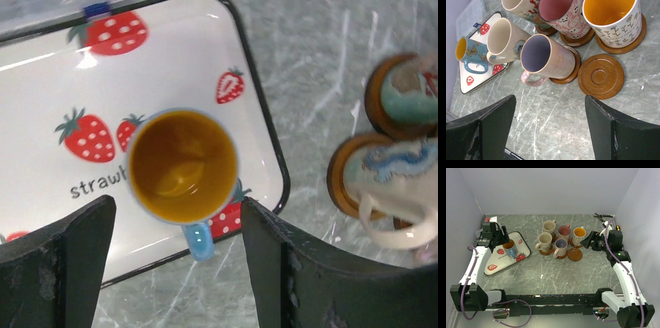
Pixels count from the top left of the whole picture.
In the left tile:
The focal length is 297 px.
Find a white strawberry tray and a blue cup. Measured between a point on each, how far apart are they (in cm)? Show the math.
White strawberry tray: pixel (2, 184), depth ≈ 30.0 cm
Blue cup: pixel (182, 168), depth ≈ 31.4 cm
Gap in the image plane ≈ 18.4 cm
Depth gap = 31.4 − 30.0 = 1.4 cm
Straight-line distance = √(gap in the image plane² + depth gap²) = √(18.4² + 1.4²) = 18.5 cm
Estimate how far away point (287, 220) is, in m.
0.359
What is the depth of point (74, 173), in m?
0.311
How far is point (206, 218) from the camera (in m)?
0.215
